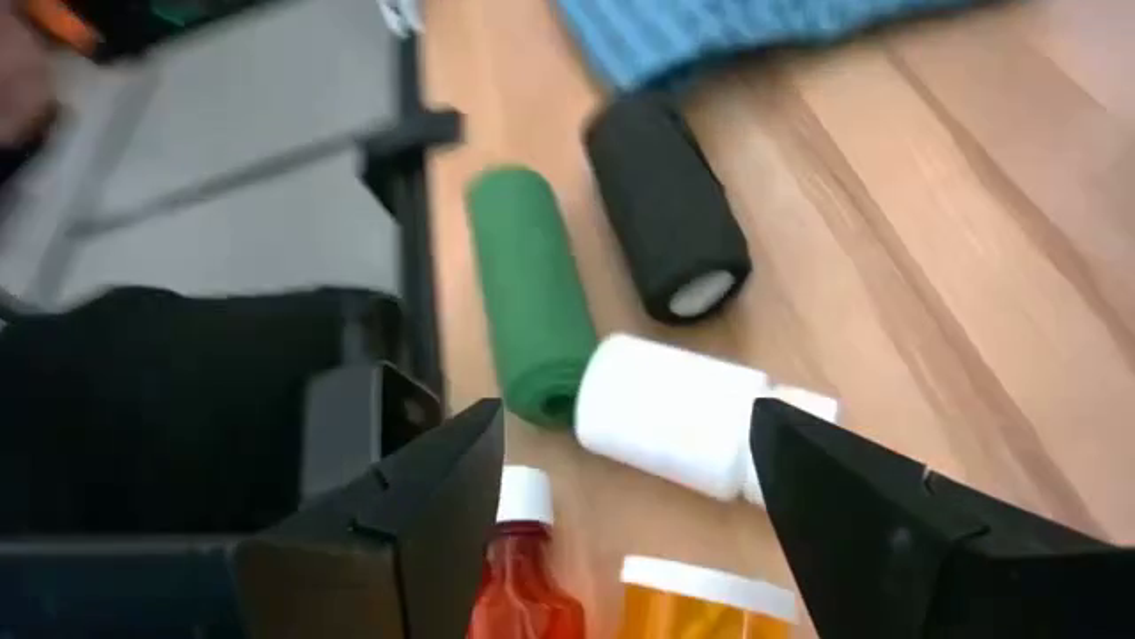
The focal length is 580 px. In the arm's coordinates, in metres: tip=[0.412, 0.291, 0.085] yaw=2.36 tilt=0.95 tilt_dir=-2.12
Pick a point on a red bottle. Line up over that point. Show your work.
Red bottle: pixel (520, 568)
Spot straight below the gripper: (685, 519)
Gap right in the picture ≈ -0.045 m
Gap up in the picture ≈ -0.016 m
Picture right, in the arm's axes = (cos(yaw), sin(yaw)) = (cos(2.36), sin(2.36)) = (-0.710, 0.704)
Picture up, in the arm's axes = (-sin(yaw), cos(yaw)) = (-0.704, -0.710)
Move = gap right · picture right + gap up · picture up = -0.045 · (-0.710, 0.704) + (-0.016) · (-0.704, -0.710) = (0.043, -0.020) m
Target = tip + move = (0.412, 0.291) + (0.043, -0.020) = (0.455, 0.271) m
Distance to move = √(0.043² + (-0.020)²) = 0.047 m
Lined up already (within 0.02 m)? 0.047 ≥ 0.02, so no
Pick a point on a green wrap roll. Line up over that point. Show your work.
Green wrap roll: pixel (529, 290)
Spot straight below the gripper: (685, 519)
Gap right in the picture ≈ -0.041 m
Gap up in the picture ≈ 0.070 m
Picture right, in the arm's axes = (cos(yaw), sin(yaw)) = (cos(2.36), sin(2.36)) = (-0.710, 0.704)
Picture up, in the arm's axes = (-sin(yaw), cos(yaw)) = (-0.704, -0.710)
Move = gap right · picture right + gap up · picture up = -0.041 · (-0.710, 0.704) + 0.070 · (-0.704, -0.710) = (-0.020, -0.079) m
Target = tip + move = (0.412, 0.291) + (-0.020, -0.079) = (0.392, 0.212) m
Distance to move = √((-0.020)² + (-0.079)²) = 0.081 m
Lined up already (within 0.02 m)? 0.081 ≥ 0.02, so no
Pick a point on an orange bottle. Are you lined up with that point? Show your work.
Orange bottle: pixel (697, 600)
Spot straight below the gripper: (685, 519)
Gap right in the picture ≈ 0.004 m
Gap up in the picture ≈ -0.027 m
Picture right, in the arm's axes = (cos(yaw), sin(yaw)) = (cos(2.36), sin(2.36)) = (-0.710, 0.704)
Picture up, in the arm's axes = (-sin(yaw), cos(yaw)) = (-0.704, -0.710)
Move = gap right · picture right + gap up · picture up = 0.004 · (-0.710, 0.704) + (-0.027) · (-0.704, -0.710) = (0.016, 0.022) m
Target = tip + move = (0.412, 0.291) + (0.016, 0.022) = (0.428, 0.313) m
Distance to move = √(0.016² + 0.022²) = 0.027 m
Lined up (within 0.02 m)? 0.027 ≥ 0.02, so no
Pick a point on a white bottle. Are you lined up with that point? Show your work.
White bottle: pixel (671, 414)
Spot straight below the gripper: (685, 519)
Gap right in the picture ≈ 0.002 m
Gap up in the picture ≈ 0.020 m
Picture right, in the arm's axes = (cos(yaw), sin(yaw)) = (cos(2.36), sin(2.36)) = (-0.710, 0.704)
Picture up, in the arm's axes = (-sin(yaw), cos(yaw)) = (-0.704, -0.710)
Move = gap right · picture right + gap up · picture up = 0.002 · (-0.710, 0.704) + 0.020 · (-0.704, -0.710) = (-0.015, -0.013) m
Target = tip + move = (0.412, 0.291) + (-0.015, -0.013) = (0.397, 0.278) m
Distance to move = √((-0.015)² + (-0.013)²) = 0.01985 m
Lined up (within 0.02 m)? 0.01985 < 0.02, so yes
